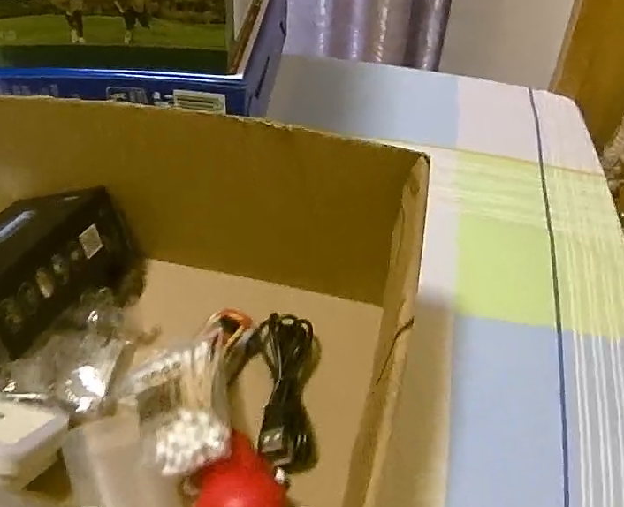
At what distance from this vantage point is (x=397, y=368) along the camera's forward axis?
0.807ft

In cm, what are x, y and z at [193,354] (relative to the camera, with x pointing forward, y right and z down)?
(35.0, -6.4, 5.4)

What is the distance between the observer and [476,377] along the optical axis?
399 mm

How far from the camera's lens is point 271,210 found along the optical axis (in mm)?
379

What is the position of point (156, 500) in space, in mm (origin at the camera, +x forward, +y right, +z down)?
(301, -75, 120)

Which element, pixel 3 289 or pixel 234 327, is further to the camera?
pixel 234 327

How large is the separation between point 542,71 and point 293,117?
29.8cm

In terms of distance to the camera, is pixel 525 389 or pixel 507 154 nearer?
pixel 525 389

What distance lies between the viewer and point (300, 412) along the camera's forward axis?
13.96 inches

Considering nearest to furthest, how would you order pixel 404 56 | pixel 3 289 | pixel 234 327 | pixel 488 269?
pixel 3 289
pixel 234 327
pixel 488 269
pixel 404 56

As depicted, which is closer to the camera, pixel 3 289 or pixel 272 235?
pixel 3 289

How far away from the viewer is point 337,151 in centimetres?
33.7

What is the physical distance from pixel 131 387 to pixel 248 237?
0.116 meters

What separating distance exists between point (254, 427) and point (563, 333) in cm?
21.9

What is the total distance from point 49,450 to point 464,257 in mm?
304

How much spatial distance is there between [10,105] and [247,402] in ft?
0.731

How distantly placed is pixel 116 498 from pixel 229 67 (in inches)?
11.05

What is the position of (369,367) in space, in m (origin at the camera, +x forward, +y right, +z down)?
(0.396, 0.036, 0.068)

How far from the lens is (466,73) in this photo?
46.09 inches

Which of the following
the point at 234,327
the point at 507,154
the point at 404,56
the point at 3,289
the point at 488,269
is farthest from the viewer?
the point at 404,56

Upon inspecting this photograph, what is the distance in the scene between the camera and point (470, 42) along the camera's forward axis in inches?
43.95

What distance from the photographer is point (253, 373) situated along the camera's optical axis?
1.268 ft

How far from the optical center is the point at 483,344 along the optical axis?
1.363 ft
